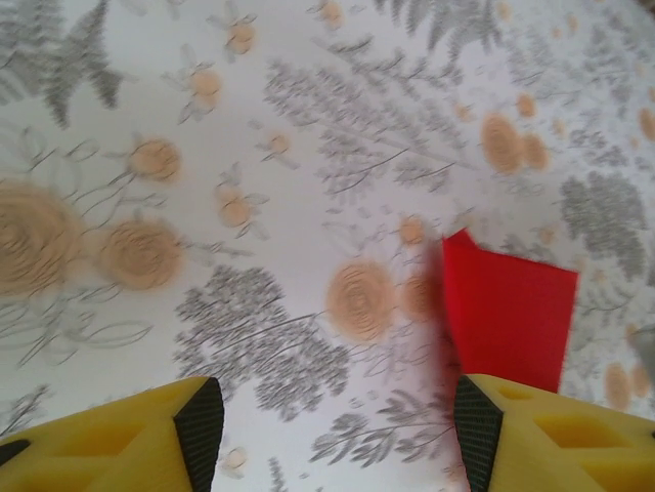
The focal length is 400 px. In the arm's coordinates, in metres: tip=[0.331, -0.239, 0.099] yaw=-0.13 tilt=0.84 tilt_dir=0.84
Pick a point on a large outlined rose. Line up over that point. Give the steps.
Large outlined rose: at (42, 230)
Spot straight below the gripper: (226, 367)
Gap right in the image ≈ -0.068 m
Gap up in the image ≈ 0.051 m
Image right, in the arm's axes = (cos(yaw), sin(yaw)) = (cos(-0.13), sin(-0.13)) = (0.992, -0.130)
Image up, in the arm's axes = (-sin(yaw), cos(yaw)) = (0.130, 0.992)
Move = gap right × image right + gap up × image up = -0.068 × (0.992, -0.130) + 0.051 × (0.130, 0.992) = (-0.061, 0.059) m
New position = tip + move = (0.331, -0.239) + (-0.061, 0.059) = (0.270, -0.180) m
Length of the move = √((-0.061)² + 0.059²) = 0.085 m
Lined up before the move (within 0.02 m)? 0.085 ≥ 0.02, so no
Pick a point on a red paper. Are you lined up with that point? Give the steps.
Red paper: at (508, 302)
Spot straight below the gripper: (226, 367)
Gap right in the image ≈ 0.148 m
Gap up in the image ≈ 0.028 m
Image right, in the arm's axes = (cos(yaw), sin(yaw)) = (cos(-0.13), sin(-0.13)) = (0.992, -0.130)
Image up, in the arm's axes = (-sin(yaw), cos(yaw)) = (0.130, 0.992)
Move = gap right × image right + gap up × image up = 0.148 × (0.992, -0.130) + 0.028 × (0.130, 0.992) = (0.150, 0.009) m
New position = tip + move = (0.331, -0.239) + (0.150, 0.009) = (0.481, -0.230) m
Length of the move = √(0.150² + 0.009²) = 0.150 m
Lined up (within 0.02 m)? 0.150 ≥ 0.02, so no
